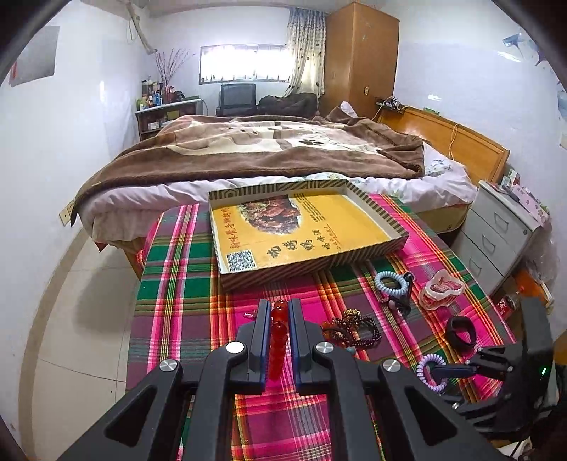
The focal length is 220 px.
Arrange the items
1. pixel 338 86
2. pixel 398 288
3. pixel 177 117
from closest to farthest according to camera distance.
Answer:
pixel 398 288 → pixel 338 86 → pixel 177 117

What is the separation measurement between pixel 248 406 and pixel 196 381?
149 millimetres

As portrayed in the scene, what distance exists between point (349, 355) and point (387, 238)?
1.210ft

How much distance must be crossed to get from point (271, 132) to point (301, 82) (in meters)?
1.740

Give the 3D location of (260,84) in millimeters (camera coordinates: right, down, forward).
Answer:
(-251, -2026, 2135)

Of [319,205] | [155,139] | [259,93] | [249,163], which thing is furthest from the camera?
[259,93]

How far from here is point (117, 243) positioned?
0.573m

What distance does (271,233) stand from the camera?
36.9 cm

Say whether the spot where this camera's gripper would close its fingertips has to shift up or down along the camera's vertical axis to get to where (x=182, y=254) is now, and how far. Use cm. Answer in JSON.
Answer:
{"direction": "up", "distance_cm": 2.5}

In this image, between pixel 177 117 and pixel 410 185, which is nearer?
pixel 410 185

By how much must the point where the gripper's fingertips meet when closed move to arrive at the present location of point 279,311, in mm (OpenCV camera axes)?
(0, 1, -12)

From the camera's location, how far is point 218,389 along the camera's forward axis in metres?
0.056

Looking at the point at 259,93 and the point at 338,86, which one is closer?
the point at 338,86

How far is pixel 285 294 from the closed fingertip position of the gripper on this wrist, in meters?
0.153

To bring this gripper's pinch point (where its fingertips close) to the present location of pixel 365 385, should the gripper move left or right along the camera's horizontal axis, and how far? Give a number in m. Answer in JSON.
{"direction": "right", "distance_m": 0.030}

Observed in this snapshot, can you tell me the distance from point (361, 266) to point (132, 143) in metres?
2.435

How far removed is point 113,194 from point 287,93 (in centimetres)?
247.2

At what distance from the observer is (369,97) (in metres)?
1.704

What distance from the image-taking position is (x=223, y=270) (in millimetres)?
302

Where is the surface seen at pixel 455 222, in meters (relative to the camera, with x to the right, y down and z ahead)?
(0.923, -0.138, 0.873)

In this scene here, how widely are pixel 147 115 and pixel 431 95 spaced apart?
9.557 feet

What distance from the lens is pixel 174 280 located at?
11.17 inches

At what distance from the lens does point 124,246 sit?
1.924ft

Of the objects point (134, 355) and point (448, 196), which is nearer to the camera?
point (134, 355)

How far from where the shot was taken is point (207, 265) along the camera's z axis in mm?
312

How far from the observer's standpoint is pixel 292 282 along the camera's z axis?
0.973 feet

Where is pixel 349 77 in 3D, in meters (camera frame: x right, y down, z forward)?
(0.677, -1.677, 1.567)
